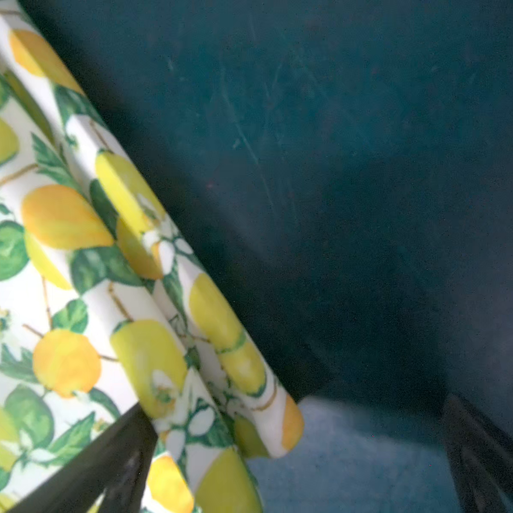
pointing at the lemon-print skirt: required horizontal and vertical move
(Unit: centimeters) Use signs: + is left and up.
8.3, 2.3
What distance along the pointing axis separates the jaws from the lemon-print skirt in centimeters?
1.9
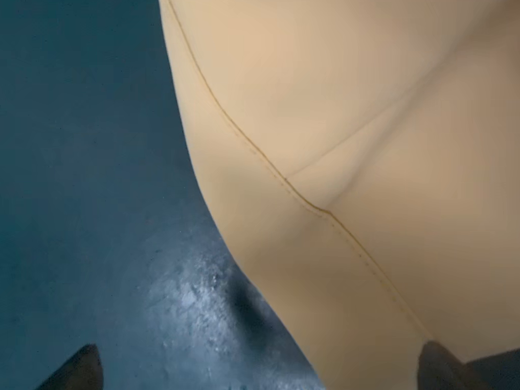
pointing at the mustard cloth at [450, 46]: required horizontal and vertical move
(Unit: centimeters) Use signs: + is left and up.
-6.5, 7.0
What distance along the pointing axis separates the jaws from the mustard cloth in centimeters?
5.5
